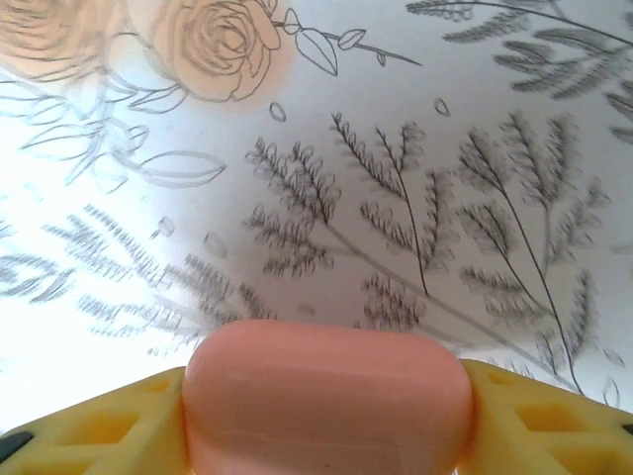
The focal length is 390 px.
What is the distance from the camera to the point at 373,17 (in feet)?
0.27

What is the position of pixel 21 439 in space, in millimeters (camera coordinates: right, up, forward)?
(-48, -32, 61)

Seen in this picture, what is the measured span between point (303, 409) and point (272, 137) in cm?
6.0

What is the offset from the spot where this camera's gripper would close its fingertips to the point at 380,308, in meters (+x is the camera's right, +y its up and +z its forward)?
(0.015, 0.017, 0.010)

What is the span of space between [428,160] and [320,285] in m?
0.04

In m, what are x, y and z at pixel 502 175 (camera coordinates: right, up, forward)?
(0.044, 0.015, 0.092)

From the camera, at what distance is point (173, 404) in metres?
0.07

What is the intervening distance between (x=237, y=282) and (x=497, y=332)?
72mm

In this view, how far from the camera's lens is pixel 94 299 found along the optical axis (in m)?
0.11

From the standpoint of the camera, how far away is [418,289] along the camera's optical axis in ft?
0.33

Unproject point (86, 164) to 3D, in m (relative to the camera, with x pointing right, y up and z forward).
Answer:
(-0.058, 0.018, 0.095)

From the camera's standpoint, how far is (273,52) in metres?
0.09

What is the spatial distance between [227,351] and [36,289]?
7.0cm

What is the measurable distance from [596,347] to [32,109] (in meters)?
0.16

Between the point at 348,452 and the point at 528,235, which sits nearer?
the point at 348,452

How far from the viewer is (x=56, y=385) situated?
4.51 inches

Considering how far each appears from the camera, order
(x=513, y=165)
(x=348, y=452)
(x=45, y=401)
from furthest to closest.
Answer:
(x=45, y=401) → (x=513, y=165) → (x=348, y=452)

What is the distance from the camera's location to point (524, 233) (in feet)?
0.32

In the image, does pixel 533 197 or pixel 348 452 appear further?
pixel 533 197

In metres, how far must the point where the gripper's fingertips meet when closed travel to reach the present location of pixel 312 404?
0.03

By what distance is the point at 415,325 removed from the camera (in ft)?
0.34

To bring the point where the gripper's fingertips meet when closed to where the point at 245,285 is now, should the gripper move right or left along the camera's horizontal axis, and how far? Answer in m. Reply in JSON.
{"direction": "left", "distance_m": 0.021}

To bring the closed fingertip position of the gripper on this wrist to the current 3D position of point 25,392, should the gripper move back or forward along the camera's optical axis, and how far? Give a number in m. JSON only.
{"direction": "forward", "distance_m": 0.023}

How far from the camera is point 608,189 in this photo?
9.2 centimetres

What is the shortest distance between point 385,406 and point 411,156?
2.18 inches

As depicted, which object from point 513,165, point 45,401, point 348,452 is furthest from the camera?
point 45,401

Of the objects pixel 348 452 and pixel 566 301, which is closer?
pixel 348 452
